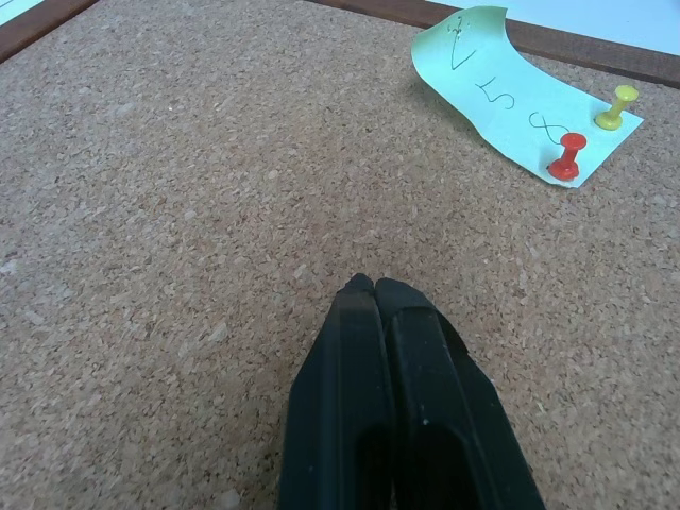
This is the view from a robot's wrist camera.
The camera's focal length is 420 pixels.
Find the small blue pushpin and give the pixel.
This image doesn't seem to have a small blue pushpin in it.
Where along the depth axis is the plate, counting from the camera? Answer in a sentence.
This image doesn't seem to have a plate in it.
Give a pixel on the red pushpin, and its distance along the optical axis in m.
(567, 158), 0.124 m
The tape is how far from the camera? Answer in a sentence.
I can't see the tape here.
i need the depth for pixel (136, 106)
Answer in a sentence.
From the lens, pixel (136, 106) is about 0.146 m away.
